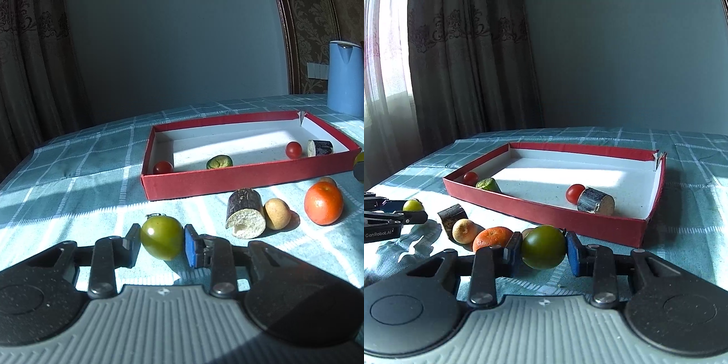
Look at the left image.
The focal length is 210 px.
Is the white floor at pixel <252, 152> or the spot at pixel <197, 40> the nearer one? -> The white floor at pixel <252, 152>.
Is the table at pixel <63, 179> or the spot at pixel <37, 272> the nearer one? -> The spot at pixel <37, 272>.
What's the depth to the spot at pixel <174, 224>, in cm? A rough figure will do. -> 14 centimeters.
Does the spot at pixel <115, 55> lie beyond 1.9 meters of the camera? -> No.
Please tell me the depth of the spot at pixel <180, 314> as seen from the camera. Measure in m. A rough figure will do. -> 0.05 meters.
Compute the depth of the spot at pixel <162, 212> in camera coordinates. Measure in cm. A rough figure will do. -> 22 centimeters.
